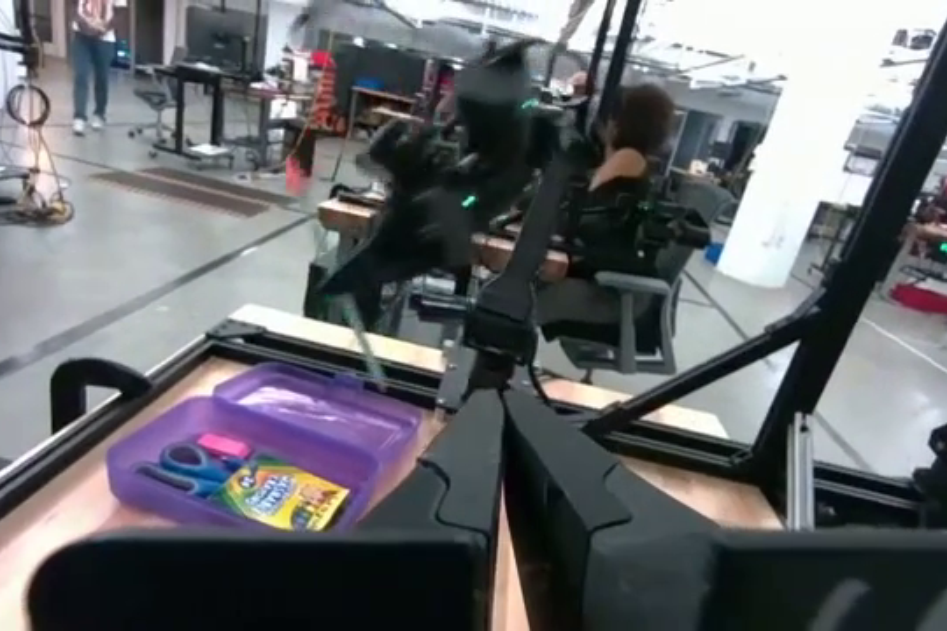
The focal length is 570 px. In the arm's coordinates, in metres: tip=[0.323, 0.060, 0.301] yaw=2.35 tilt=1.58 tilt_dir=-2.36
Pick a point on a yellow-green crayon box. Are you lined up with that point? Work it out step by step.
Yellow-green crayon box: at (276, 493)
Going straight down, the gripper lands: below the picture
Offset right in the picture ≈ -0.118 m
Offset up in the picture ≈ 0.317 m
Picture right, in the arm's axes = (cos(yaw), sin(yaw)) = (cos(2.35), sin(2.35)) = (-0.703, 0.711)
Picture up, in the arm's axes = (-sin(yaw), cos(yaw)) = (-0.711, -0.703)
Move = offset right × picture right + offset up × picture up = -0.118 × (-0.703, 0.711) + 0.317 × (-0.711, -0.703) = (-0.142, -0.307) m
New position = tip + move = (0.323, 0.060) + (-0.142, -0.307) = (0.181, -0.247) m
Length of the move = √((-0.142)² + (-0.307)²) = 0.338 m
Lined up (within 0.02 m)? 0.338 ≥ 0.02, so no
